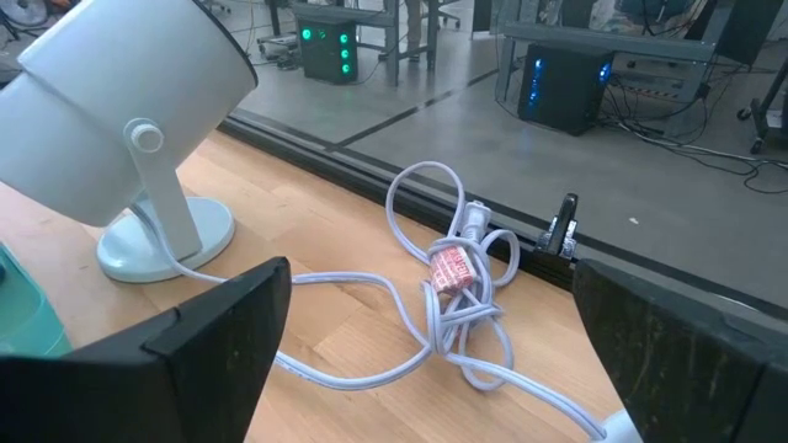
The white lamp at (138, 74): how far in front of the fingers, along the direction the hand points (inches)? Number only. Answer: 6.2
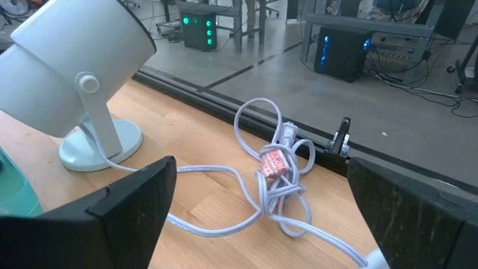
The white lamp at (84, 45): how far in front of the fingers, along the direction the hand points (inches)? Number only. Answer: 6.2
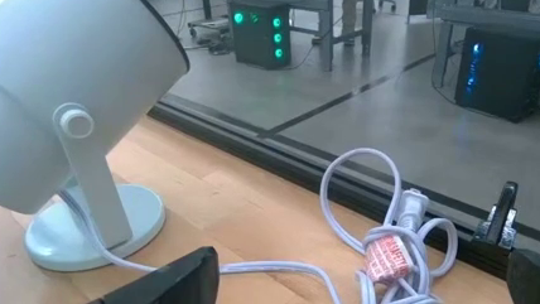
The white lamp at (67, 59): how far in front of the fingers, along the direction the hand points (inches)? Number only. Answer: 6.2
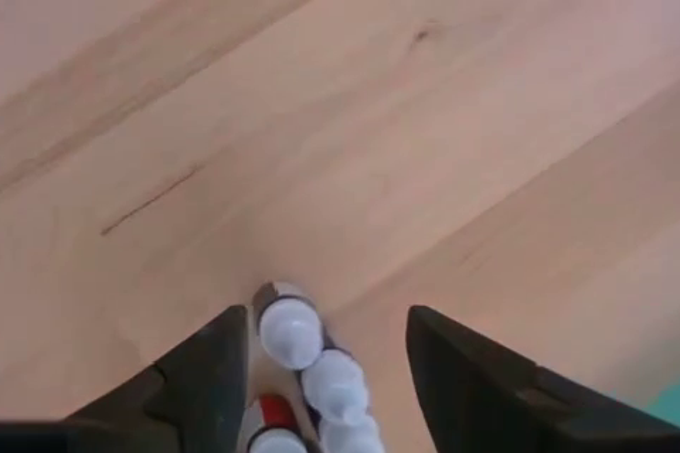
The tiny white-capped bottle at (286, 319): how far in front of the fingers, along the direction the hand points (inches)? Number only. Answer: 0.9
